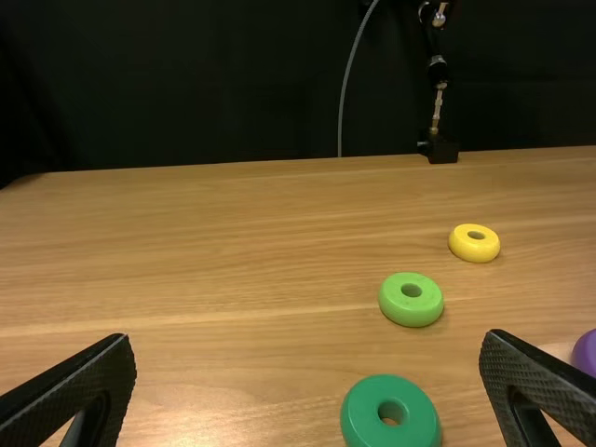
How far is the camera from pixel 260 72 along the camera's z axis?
62.0cm

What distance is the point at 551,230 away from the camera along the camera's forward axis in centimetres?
40.8

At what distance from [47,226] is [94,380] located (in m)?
0.464

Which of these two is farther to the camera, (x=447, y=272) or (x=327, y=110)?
(x=327, y=110)

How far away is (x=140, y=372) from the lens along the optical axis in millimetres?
259

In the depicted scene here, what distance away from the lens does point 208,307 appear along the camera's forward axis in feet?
1.035

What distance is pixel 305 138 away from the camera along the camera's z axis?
682mm

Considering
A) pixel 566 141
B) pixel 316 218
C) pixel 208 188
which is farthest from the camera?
pixel 566 141

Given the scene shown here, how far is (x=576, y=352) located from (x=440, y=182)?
1.074 ft

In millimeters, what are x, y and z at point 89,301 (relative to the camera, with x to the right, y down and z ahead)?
(-190, 72, 325)

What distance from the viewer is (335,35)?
60.3 cm

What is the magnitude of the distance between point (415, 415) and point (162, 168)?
1.732 ft

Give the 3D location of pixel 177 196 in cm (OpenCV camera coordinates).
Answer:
(-17.1, -3.4, 50.3)

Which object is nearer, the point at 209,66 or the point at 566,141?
the point at 209,66

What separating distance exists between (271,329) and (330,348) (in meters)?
0.050

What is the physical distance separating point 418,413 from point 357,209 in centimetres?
28.3

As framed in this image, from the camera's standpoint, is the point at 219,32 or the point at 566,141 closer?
the point at 219,32

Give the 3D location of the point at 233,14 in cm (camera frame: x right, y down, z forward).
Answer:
(-10.8, -33.1, 57.6)

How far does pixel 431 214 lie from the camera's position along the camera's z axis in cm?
44.5

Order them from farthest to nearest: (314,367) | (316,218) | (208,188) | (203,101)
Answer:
(203,101) > (208,188) > (316,218) > (314,367)

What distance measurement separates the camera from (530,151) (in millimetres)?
626

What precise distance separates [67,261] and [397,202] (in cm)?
38.8

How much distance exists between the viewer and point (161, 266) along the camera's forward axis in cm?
36.8
